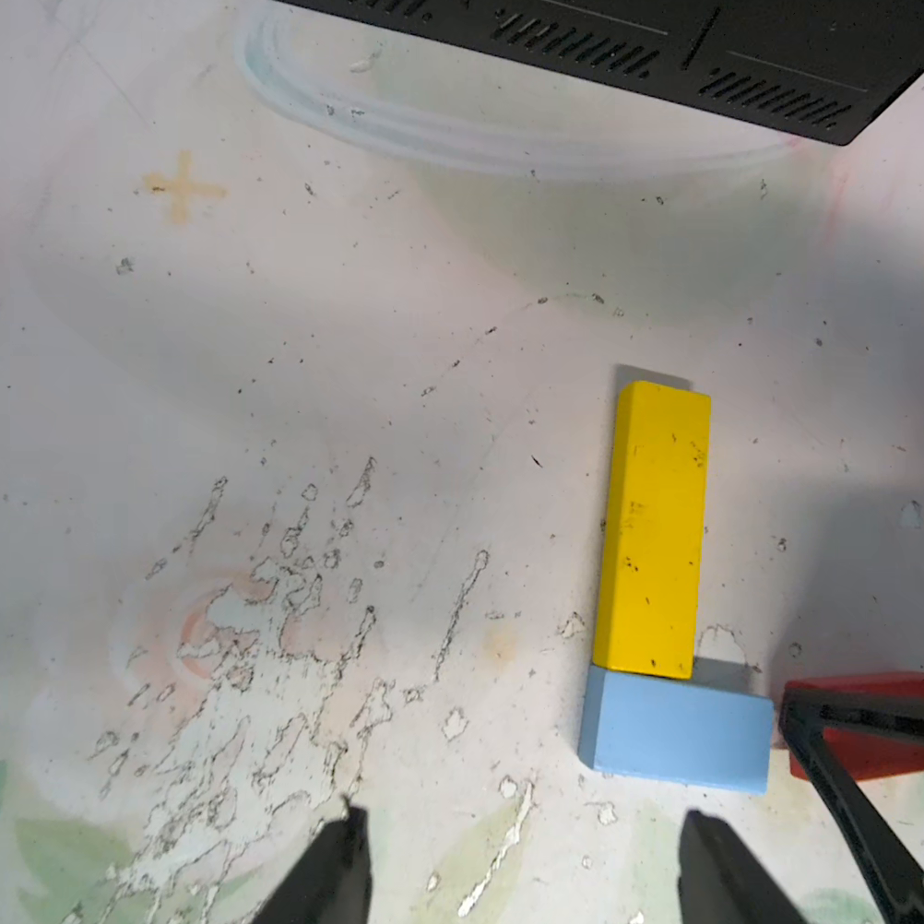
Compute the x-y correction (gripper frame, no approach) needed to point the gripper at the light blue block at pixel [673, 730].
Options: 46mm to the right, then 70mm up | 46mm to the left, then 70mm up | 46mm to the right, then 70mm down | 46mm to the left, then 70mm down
46mm to the right, then 70mm down
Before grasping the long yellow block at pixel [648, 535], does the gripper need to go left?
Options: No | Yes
No
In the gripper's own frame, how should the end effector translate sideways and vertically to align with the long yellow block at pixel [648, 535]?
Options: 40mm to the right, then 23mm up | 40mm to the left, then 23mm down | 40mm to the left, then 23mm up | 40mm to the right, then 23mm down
40mm to the right, then 23mm down
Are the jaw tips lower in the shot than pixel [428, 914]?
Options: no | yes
no
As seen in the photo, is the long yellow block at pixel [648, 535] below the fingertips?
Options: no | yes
no
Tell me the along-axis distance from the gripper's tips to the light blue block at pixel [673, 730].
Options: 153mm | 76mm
76mm
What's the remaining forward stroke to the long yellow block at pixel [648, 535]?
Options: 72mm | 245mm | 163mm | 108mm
108mm
